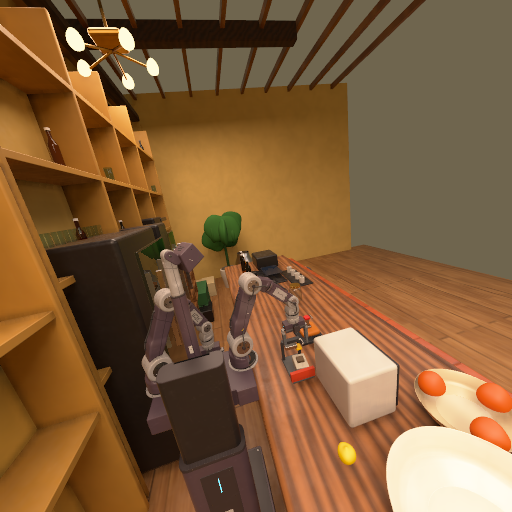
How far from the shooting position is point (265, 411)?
0.938m

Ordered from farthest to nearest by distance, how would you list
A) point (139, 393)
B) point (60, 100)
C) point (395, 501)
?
point (60, 100)
point (139, 393)
point (395, 501)

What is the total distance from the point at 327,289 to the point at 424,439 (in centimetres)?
133.3

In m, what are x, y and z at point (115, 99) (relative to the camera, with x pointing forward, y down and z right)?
(3.333, -2.547, -2.286)

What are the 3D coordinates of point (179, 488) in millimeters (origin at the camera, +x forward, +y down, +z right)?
(1401, 1591, -523)

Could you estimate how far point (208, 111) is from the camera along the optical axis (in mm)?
4460

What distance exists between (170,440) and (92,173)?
6.793 feet

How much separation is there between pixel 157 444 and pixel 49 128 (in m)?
2.309

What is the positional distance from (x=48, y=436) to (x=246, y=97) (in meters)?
5.721

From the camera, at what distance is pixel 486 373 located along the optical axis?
73.22 inches

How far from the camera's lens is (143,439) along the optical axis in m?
1.420

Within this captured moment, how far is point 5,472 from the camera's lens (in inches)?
33.97

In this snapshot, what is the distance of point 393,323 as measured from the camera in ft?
4.815

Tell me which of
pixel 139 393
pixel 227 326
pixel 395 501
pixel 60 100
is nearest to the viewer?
pixel 395 501

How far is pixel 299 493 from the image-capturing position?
66.3 centimetres

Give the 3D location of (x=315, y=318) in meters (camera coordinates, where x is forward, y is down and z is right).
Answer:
(1.561, 0.476, 0.453)

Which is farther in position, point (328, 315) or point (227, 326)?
point (227, 326)

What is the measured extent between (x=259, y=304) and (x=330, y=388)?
1.030 metres

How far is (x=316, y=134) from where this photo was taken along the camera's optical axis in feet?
16.660

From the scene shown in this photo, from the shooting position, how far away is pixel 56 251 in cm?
105.7

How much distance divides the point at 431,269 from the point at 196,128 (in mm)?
5673

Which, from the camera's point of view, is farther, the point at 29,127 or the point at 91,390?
the point at 29,127

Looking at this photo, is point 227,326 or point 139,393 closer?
point 139,393
